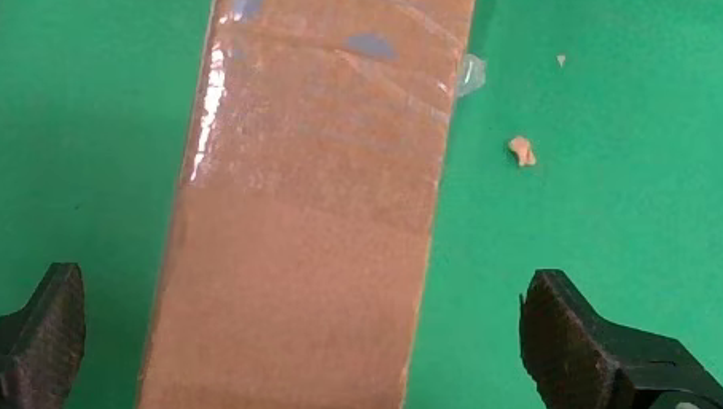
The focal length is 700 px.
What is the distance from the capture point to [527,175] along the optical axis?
39.1 centimetres

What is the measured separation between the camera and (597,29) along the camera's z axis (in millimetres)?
407

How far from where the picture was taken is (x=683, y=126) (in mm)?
407

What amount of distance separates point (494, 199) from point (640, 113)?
9.4 centimetres

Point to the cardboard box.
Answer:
[319, 225]

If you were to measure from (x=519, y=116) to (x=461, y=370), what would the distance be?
14.0 cm

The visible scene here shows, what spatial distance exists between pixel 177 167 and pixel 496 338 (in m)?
0.192

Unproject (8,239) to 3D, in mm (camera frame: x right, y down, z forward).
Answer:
(-189, 18, 350)

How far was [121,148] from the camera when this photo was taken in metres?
0.363

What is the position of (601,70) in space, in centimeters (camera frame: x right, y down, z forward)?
(12.8, -7.2, 40.4)

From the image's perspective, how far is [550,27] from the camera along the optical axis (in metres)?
0.404

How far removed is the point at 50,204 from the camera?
355 mm

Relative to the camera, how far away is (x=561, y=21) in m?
0.405

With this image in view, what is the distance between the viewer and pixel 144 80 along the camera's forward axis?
36.9cm

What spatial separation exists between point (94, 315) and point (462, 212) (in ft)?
0.670
